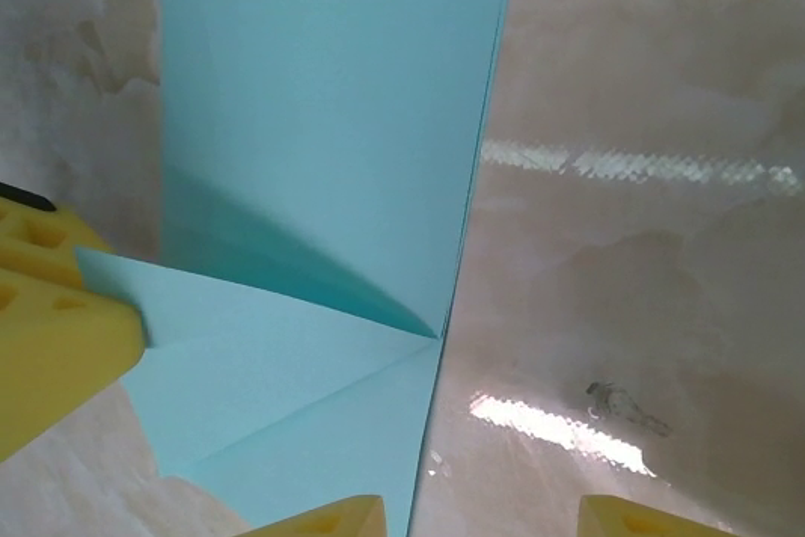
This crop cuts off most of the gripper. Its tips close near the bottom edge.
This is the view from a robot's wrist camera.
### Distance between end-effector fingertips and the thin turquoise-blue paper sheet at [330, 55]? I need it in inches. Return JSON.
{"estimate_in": 3.8}

